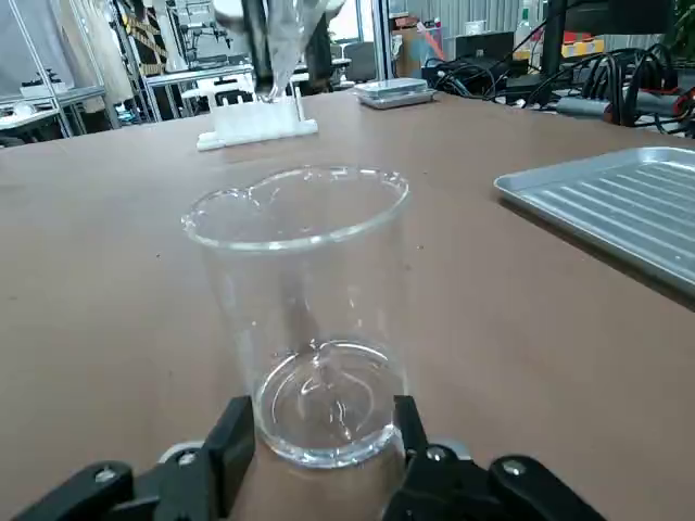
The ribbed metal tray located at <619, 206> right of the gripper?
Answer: Yes
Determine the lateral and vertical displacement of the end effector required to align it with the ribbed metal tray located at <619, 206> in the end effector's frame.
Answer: 22.1 cm right; 7.8 cm up
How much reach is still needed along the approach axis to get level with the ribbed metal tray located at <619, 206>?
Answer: Roughly 18.4 cm
